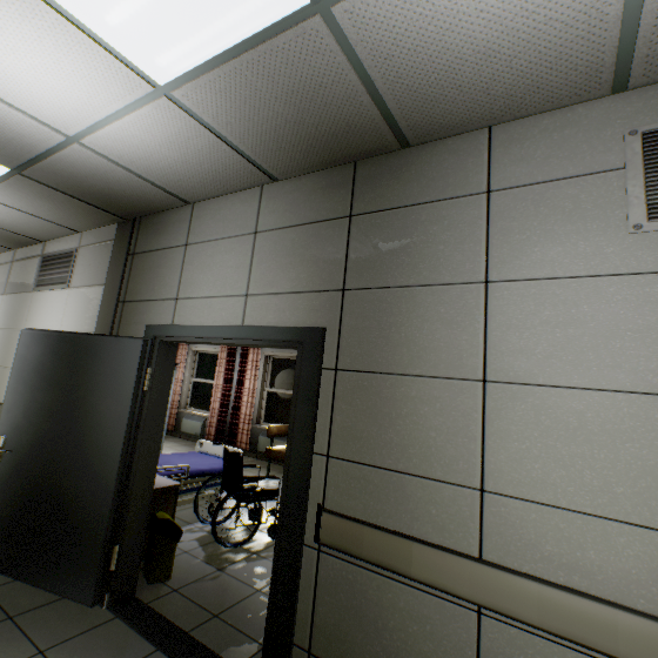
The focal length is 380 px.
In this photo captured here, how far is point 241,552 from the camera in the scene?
4.07m

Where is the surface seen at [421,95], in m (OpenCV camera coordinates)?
(0.45, -1.15, 1.82)

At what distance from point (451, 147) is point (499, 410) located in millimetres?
1443

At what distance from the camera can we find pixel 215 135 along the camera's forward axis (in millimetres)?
2277

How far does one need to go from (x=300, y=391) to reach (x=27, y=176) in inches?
119

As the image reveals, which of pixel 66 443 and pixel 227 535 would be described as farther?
pixel 227 535

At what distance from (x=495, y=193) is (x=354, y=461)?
160 centimetres

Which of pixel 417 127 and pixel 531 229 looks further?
pixel 417 127

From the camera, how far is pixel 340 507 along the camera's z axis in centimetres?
209

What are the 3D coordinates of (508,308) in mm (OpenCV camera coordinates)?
(853, -101, 1821)

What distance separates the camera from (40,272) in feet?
15.5

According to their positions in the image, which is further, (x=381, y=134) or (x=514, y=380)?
(x=381, y=134)

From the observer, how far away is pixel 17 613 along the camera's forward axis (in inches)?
107

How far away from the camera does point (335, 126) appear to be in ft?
6.87

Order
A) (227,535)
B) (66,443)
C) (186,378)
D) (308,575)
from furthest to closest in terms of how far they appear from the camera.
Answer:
(186,378), (227,535), (66,443), (308,575)

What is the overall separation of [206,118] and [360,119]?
89cm

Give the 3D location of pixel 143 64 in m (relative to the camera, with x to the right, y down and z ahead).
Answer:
(-0.91, -1.30, 1.76)

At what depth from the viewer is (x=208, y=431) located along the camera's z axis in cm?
937

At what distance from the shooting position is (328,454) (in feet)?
7.14

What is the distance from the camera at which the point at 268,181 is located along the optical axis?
2.77m

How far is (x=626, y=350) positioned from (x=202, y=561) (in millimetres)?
3987

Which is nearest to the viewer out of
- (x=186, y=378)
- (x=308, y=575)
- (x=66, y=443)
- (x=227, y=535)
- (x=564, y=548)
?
(x=564, y=548)

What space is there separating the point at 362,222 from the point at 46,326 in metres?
4.17
